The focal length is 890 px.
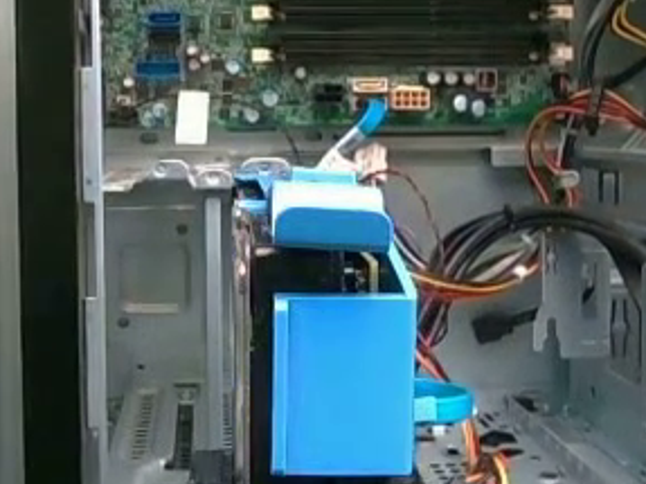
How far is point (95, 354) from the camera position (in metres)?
0.298

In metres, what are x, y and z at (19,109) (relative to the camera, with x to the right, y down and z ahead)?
(-0.098, -0.043, 0.278)

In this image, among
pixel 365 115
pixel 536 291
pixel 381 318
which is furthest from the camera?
pixel 536 291

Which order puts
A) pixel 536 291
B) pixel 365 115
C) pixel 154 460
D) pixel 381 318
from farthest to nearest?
1. pixel 536 291
2. pixel 365 115
3. pixel 154 460
4. pixel 381 318

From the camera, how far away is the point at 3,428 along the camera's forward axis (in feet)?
1.530

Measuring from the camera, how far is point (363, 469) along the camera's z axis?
12.5 centimetres

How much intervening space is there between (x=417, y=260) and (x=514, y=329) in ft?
0.273

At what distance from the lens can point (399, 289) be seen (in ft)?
0.426

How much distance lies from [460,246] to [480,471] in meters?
0.112

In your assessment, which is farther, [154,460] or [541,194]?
[541,194]

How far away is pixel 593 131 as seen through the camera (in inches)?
17.00

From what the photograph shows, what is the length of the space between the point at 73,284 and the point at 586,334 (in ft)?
0.836

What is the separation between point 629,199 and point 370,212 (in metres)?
0.311

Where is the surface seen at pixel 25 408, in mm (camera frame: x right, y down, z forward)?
(-97, 54, 291)

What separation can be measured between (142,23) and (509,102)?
19.1 cm

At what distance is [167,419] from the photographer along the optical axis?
41.1cm

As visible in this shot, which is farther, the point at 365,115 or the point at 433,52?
the point at 433,52

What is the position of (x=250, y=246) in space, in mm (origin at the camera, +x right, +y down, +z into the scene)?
(-11, 0, 129)

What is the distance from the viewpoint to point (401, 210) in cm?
47.0

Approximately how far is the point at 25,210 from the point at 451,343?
27.2cm

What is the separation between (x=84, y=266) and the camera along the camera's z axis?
293mm

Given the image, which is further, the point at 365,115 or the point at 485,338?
the point at 485,338

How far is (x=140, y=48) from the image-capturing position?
430 millimetres
